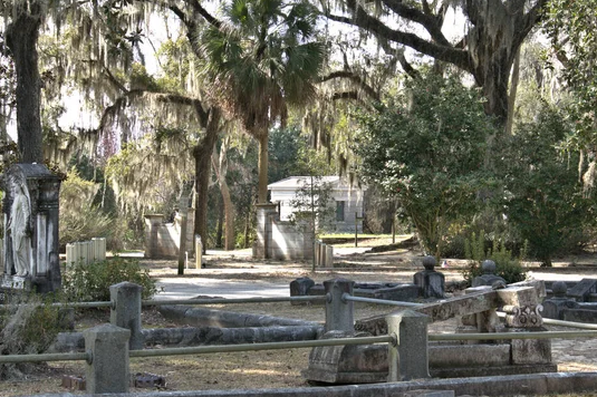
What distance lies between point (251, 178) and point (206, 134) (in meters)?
21.1

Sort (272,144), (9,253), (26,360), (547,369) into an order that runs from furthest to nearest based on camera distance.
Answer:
(272,144), (9,253), (547,369), (26,360)

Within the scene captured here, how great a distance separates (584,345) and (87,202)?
28.1m

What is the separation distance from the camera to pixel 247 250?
4094 cm

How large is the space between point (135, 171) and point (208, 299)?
2420cm

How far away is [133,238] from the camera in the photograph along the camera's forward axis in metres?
50.3

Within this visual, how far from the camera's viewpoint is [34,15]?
1933 cm

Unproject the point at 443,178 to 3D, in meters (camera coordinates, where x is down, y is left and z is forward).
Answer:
(-0.54, -4.00, 24.77)

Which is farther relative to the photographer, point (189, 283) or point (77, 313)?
point (189, 283)

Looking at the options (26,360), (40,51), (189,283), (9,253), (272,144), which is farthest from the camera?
(272,144)

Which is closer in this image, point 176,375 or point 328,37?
point 176,375

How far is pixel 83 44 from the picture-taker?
91.3ft

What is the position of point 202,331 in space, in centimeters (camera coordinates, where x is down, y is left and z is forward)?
(175, 126, 1182)

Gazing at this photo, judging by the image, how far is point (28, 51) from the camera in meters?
19.8

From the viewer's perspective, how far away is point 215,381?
31.3 ft

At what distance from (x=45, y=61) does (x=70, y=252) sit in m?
8.98

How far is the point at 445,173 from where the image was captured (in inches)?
1004

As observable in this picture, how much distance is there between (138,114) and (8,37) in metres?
11.2

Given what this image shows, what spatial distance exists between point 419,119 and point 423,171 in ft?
5.19

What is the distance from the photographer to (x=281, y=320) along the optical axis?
12.7 m

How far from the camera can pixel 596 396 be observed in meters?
7.77

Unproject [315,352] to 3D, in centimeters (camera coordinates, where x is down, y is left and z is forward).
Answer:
(151, -16, 880)

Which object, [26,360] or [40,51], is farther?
[40,51]
